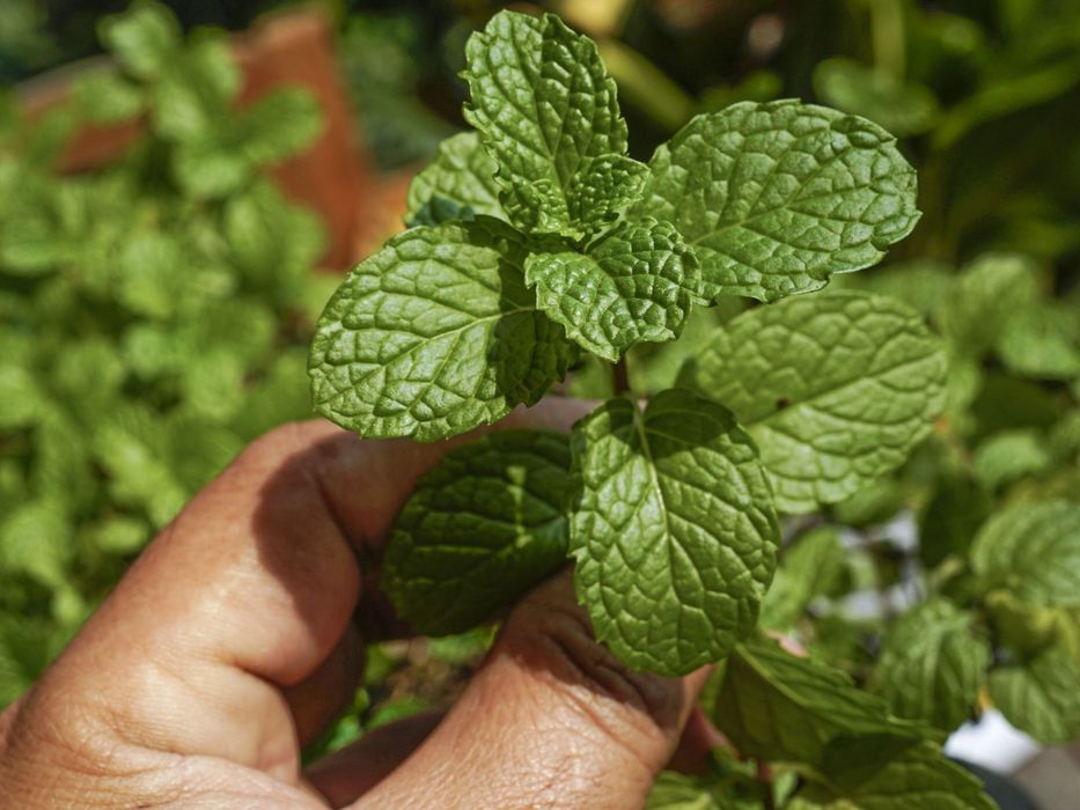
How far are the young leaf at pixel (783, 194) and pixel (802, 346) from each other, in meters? 0.032
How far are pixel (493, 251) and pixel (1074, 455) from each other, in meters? 0.125
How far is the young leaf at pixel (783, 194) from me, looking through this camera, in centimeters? 19.9
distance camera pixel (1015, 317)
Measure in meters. 0.301
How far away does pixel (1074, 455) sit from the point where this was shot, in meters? 0.282
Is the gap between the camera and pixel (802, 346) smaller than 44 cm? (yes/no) Yes
